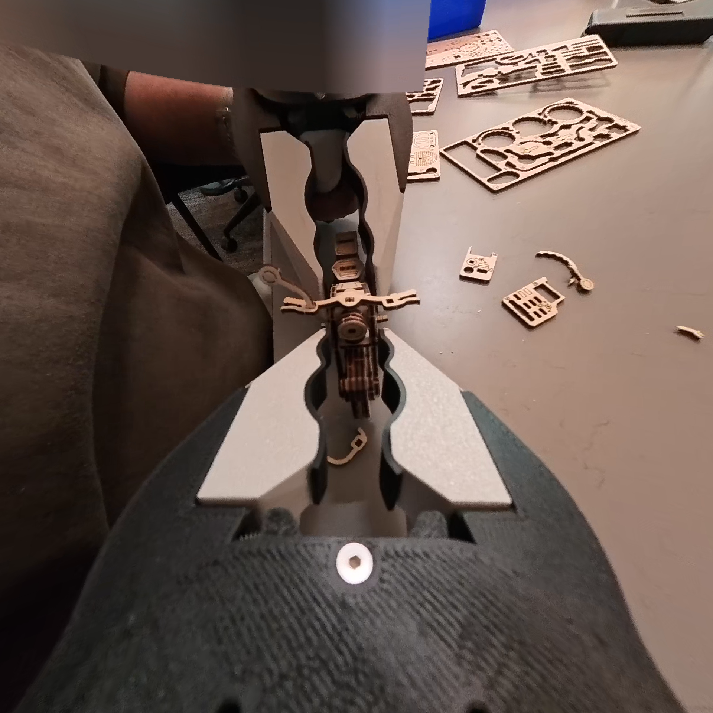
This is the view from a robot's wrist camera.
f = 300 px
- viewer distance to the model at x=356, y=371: 14.0 cm
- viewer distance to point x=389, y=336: 12.3 cm
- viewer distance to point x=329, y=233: 27.1 cm
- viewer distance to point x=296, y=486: 6.8 cm
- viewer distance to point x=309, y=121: 16.7 cm
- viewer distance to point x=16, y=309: 12.0 cm
